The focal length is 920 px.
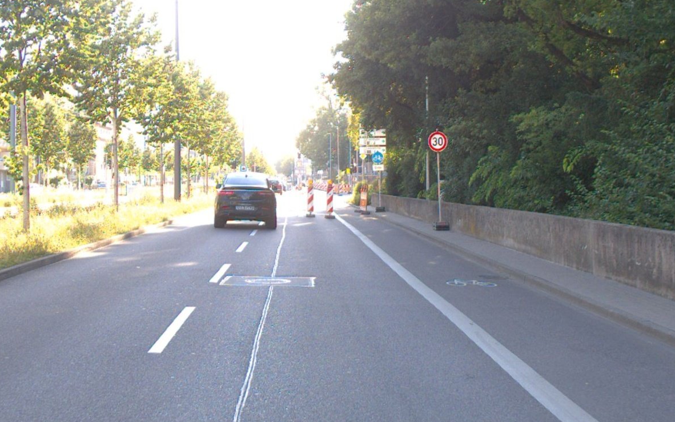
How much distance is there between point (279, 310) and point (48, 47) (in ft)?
34.6

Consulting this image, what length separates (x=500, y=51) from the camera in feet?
94.3

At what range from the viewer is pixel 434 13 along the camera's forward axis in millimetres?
32089

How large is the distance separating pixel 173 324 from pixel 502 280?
23.4 ft

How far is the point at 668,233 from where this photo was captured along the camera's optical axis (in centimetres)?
1194

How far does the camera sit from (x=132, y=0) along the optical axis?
30.1 meters

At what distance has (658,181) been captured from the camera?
15036 mm

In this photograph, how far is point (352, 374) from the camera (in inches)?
297

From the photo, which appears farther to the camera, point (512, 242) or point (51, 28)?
point (512, 242)

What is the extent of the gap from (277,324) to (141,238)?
1407 centimetres

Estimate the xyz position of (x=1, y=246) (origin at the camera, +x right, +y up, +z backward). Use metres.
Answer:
(-6.30, -0.64, -17.15)

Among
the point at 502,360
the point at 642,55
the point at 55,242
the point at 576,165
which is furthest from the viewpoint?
the point at 576,165

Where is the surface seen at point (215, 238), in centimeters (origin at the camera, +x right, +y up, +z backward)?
(-319, -70, -2403)

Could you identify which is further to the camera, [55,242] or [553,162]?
[553,162]

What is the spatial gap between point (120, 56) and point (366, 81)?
14.6 meters

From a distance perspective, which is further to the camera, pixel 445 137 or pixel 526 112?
pixel 445 137

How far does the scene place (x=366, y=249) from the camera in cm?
2147

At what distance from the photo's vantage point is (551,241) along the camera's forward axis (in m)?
17.4

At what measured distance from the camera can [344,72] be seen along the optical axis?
44.0 meters

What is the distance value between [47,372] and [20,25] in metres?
13.0

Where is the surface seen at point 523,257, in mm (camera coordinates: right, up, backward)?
(3614, -861, -18048)

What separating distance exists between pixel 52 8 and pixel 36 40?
29.3 inches

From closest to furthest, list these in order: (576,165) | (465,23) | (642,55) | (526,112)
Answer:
(642,55) → (576,165) → (526,112) → (465,23)
